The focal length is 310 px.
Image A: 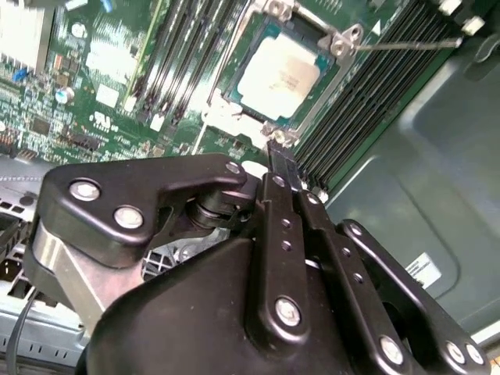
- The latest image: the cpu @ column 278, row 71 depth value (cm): 19.6
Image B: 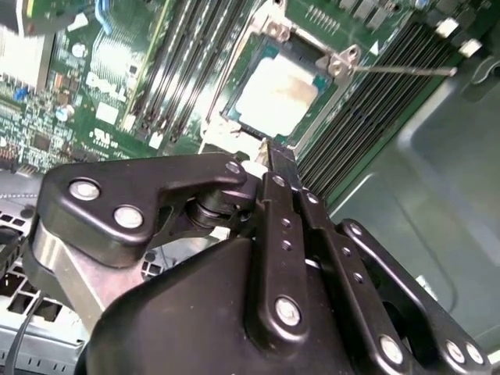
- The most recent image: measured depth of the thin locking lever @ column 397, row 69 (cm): 19.5
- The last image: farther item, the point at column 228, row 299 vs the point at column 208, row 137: point at column 208, row 137
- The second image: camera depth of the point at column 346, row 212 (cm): 24.0
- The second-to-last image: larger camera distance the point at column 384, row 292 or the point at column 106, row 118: point at column 106, row 118
